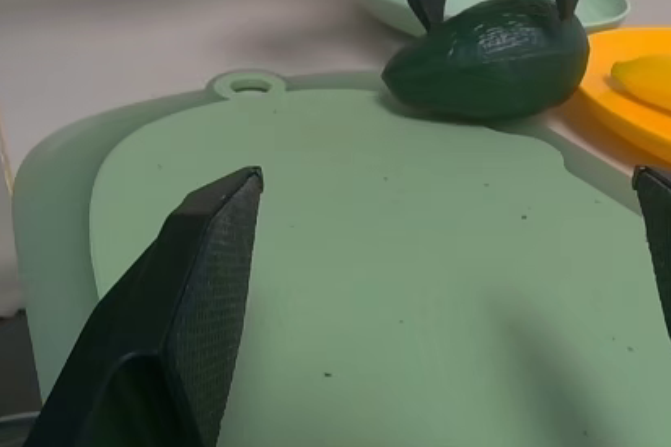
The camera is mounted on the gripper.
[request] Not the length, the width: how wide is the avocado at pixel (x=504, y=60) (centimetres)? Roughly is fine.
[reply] 5 centimetres
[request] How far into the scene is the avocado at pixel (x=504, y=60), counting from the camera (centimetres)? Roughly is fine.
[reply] About 27 centimetres from the camera.
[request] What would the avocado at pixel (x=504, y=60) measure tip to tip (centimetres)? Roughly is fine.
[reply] Somewhere around 9 centimetres.
